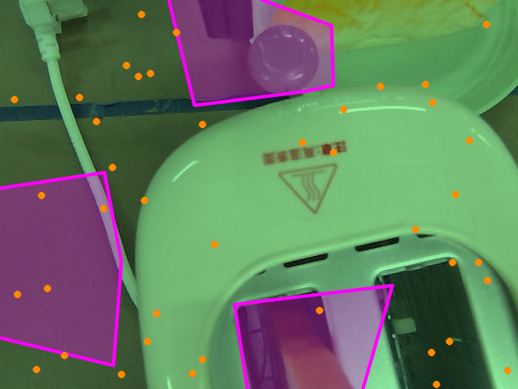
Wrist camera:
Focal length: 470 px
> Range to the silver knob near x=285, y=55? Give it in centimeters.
16.0
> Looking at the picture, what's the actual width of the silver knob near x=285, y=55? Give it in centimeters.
2.5
